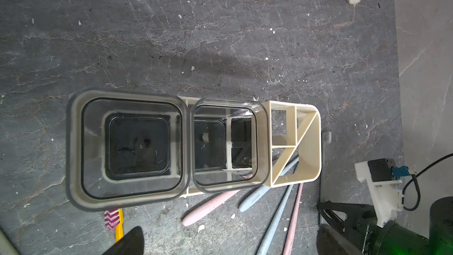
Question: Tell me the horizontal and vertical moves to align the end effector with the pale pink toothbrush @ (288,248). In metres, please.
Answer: right: 0.102 / down: 0.219

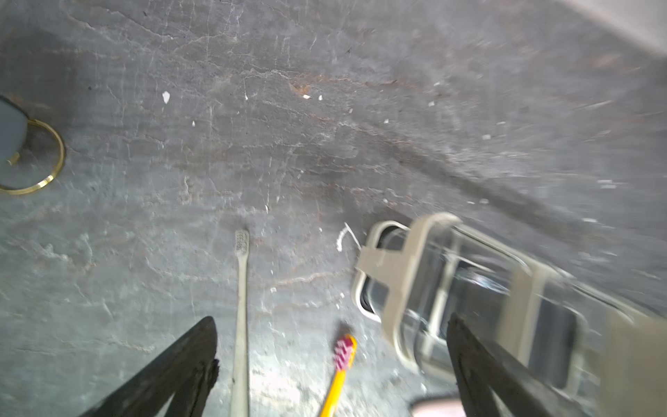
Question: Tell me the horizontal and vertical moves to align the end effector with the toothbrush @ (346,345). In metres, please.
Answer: right: 0.011 / down: 0.109

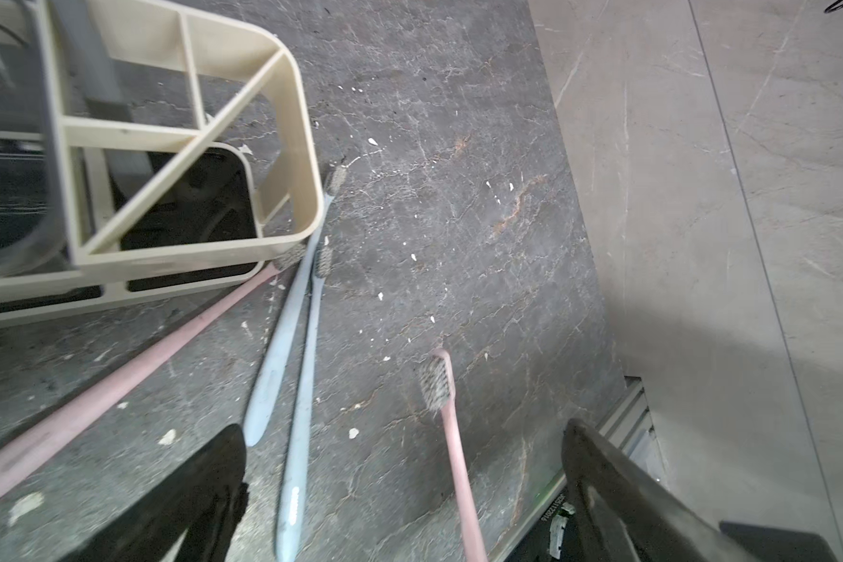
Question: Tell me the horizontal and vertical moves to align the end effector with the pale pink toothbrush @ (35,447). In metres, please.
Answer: left: 0.166 / down: 0.046

